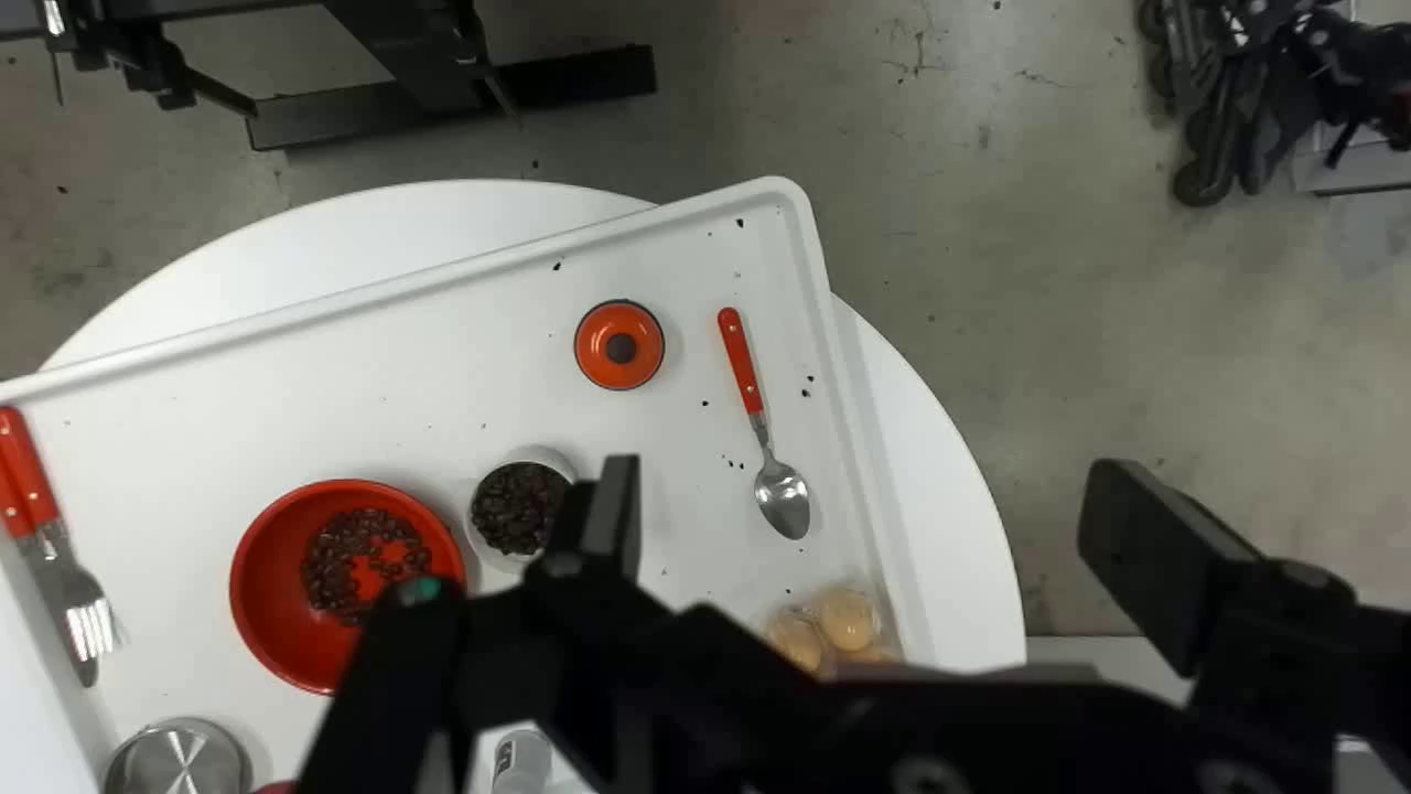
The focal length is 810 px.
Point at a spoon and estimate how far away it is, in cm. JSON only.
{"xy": [782, 495], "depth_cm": 66.2}
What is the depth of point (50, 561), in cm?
61.5
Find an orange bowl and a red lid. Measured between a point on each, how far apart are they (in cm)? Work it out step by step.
Orange bowl: at (265, 580), depth ≈ 60.2 cm
Red lid: at (621, 344), depth ≈ 60.7 cm
Offset in the image plane ≈ 31.8 cm
Depth offset = 60.7 − 60.2 = 0.5 cm
Straight-line distance = √(offset in the image plane² + depth offset²) = √(31.8² + 0.5²) = 31.8 cm
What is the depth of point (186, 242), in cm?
141.0
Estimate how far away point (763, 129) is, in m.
1.47
